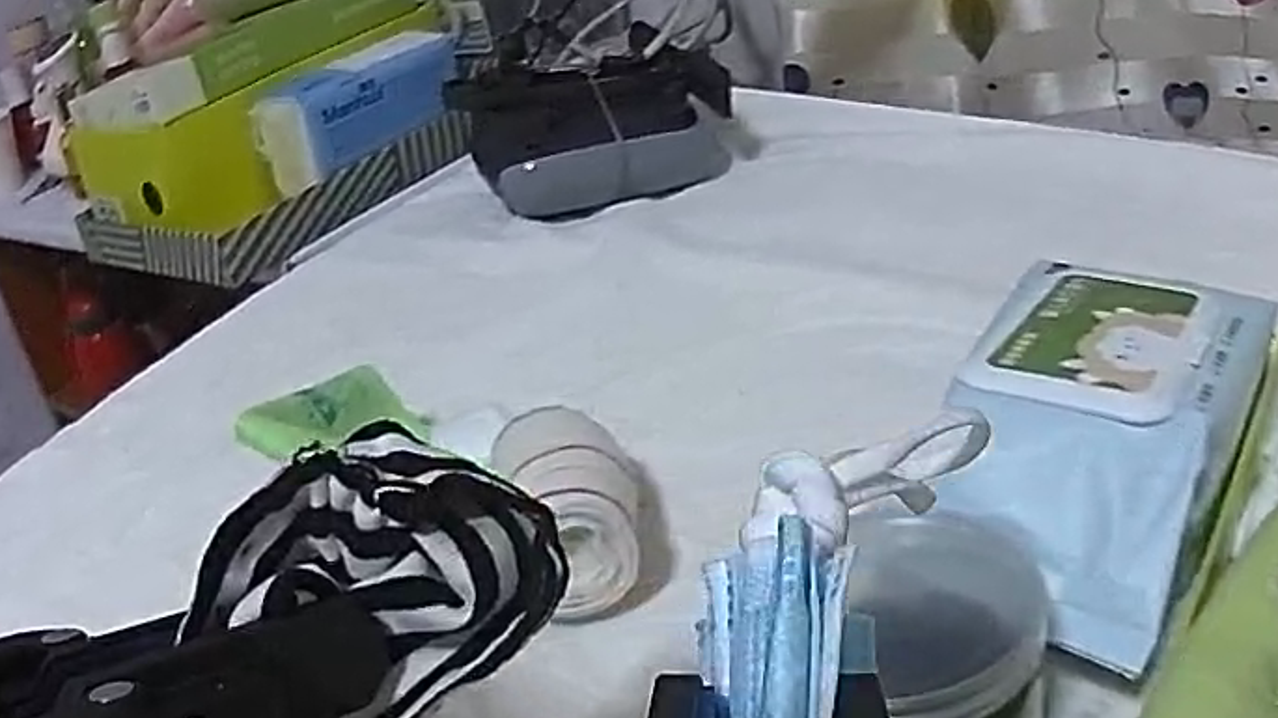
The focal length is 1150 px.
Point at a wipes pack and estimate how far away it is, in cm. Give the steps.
Position in the image: (1116, 388)
Endpoints: (950, 391), (1212, 495)
Size in the image = √((1212 − 950)² + (495 − 391)²) = 282 px
Real size ≈ 7.7 cm
Distance from the camera = focal length × real size ÷ size in the image = 1150 × 7.7 ÷ 282 = 31.4 cm
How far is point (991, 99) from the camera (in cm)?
79.3
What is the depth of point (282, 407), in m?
0.360
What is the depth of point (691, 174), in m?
0.645
